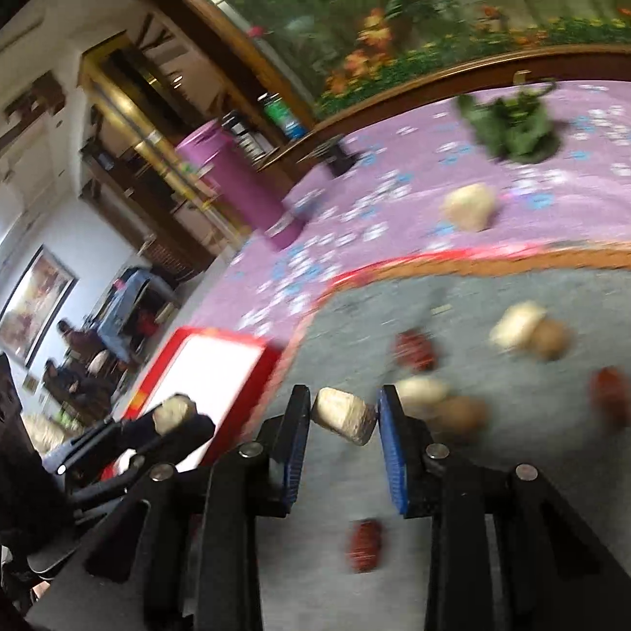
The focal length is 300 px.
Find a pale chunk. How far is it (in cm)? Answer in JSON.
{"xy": [344, 422], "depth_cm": 10.5}
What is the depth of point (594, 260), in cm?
13.4
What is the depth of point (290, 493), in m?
0.070
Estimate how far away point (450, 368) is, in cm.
16.7
